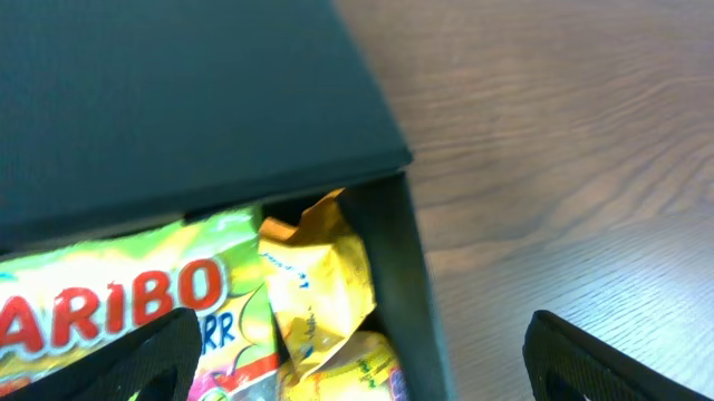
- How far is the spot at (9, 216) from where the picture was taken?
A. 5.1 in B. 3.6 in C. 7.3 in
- B. 3.6 in
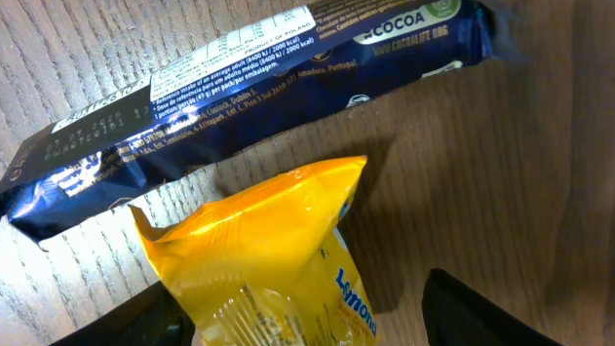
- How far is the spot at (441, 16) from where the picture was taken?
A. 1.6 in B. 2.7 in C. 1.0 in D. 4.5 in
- B. 2.7 in
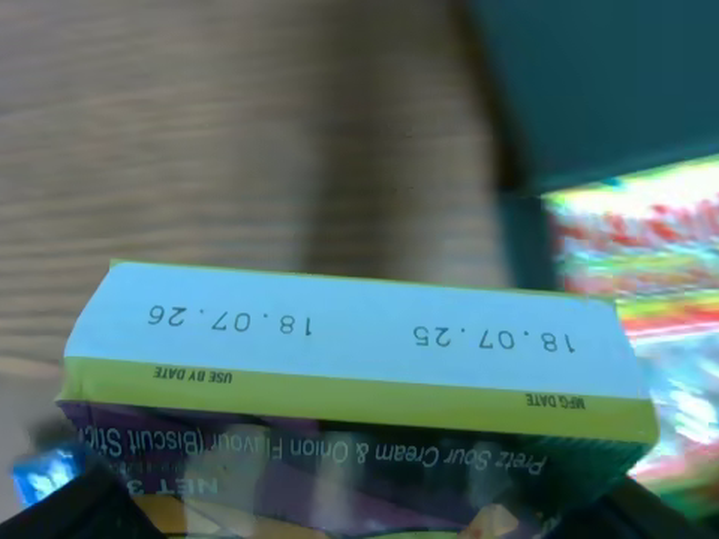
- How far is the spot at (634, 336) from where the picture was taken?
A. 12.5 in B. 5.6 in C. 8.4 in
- C. 8.4 in
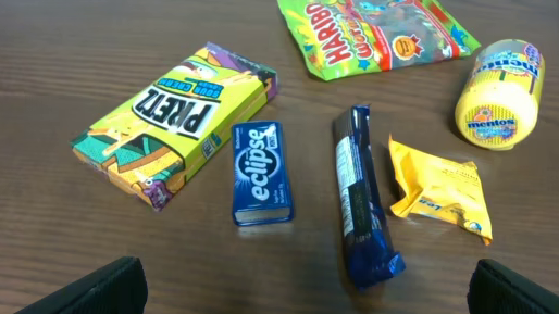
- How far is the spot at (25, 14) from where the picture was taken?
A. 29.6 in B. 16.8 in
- B. 16.8 in
